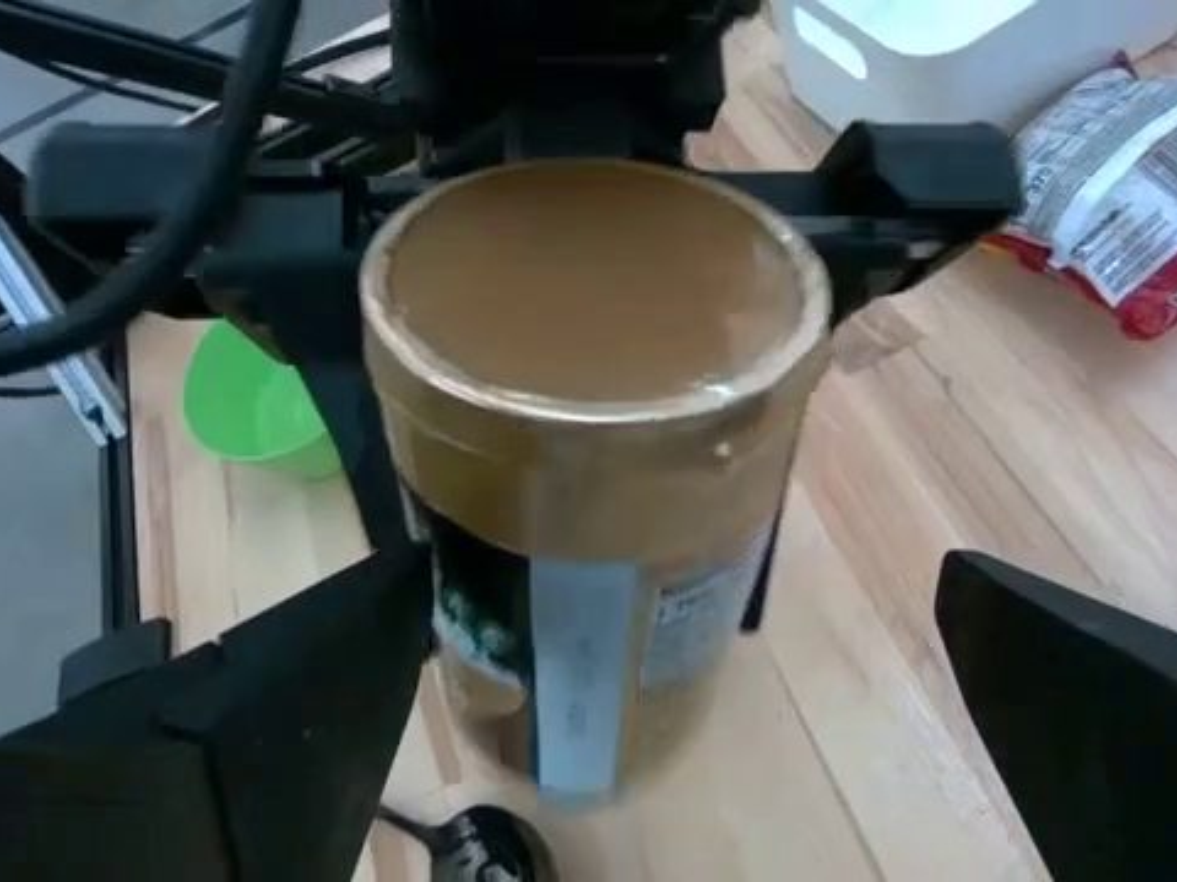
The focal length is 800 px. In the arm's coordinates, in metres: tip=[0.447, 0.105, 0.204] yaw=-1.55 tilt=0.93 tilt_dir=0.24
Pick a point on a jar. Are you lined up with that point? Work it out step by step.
Jar: pixel (594, 466)
Where the gripper would land if lowered straight down: (693, 580)
Error right in the picture ≈ -0.005 m
Error up in the picture ≈ 0.003 m
Picture right, in the arm's axes = (cos(yaw), sin(yaw)) = (cos(-1.55), sin(-1.55)) = (0.021, -1.000)
Picture up, in the arm's axes = (-sin(yaw), cos(yaw)) = (1.000, 0.021)
Move = error right × picture right + error up × picture up = -0.005 × (0.021, -1.000) + 0.003 × (1.000, 0.021) = (0.003, 0.005) m
Goal = tip + move = (0.447, 0.105) + (0.003, 0.005) = (0.450, 0.110) m
Distance to move = √(0.003² + 0.005²) = 0.006 m
Lined up (within 0.02 m)? 0.006 < 0.02, so yes
